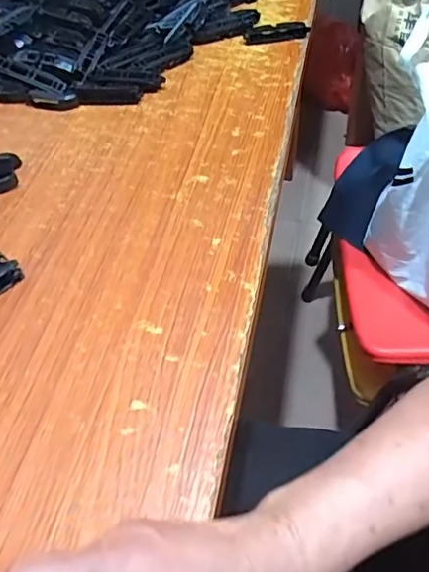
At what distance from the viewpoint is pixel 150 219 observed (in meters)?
0.498

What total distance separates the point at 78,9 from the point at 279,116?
28.7cm

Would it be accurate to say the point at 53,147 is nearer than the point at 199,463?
No

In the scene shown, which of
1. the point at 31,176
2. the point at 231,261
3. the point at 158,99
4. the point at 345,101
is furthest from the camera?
the point at 345,101

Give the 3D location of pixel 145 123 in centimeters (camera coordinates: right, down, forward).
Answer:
(-7.1, -16.8, 57.2)

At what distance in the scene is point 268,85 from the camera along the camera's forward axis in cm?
59.0

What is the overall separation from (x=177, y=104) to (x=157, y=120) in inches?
1.19

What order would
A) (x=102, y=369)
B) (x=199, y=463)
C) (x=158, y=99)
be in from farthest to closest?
(x=158, y=99), (x=102, y=369), (x=199, y=463)

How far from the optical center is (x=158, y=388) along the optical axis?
412mm

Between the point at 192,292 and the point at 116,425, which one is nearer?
the point at 116,425

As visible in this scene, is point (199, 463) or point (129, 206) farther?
point (129, 206)

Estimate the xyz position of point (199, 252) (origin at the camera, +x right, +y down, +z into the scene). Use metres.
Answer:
(-0.011, -0.029, 0.473)

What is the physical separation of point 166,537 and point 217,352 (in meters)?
0.162

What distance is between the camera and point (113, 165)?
538 mm

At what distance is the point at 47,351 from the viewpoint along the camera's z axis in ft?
1.426

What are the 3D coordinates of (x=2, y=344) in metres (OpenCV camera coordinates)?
(-0.149, 0.038, 0.441)

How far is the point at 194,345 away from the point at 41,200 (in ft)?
0.675

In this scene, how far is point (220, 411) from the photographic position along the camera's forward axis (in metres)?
0.399

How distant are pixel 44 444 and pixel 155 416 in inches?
2.74

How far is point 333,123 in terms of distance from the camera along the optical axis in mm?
1386

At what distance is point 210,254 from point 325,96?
42.04 inches

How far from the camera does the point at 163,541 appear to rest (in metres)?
0.271

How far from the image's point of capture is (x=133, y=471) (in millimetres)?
383
